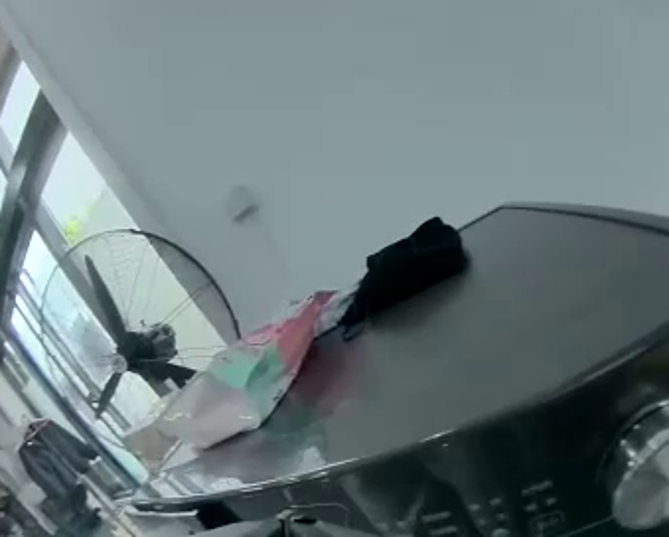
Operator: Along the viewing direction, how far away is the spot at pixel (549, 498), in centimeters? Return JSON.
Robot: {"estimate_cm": 10.1}
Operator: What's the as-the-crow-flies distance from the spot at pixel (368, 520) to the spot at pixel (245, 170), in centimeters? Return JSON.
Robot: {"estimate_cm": 95.4}
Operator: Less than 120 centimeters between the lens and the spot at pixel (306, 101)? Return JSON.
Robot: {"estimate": true}
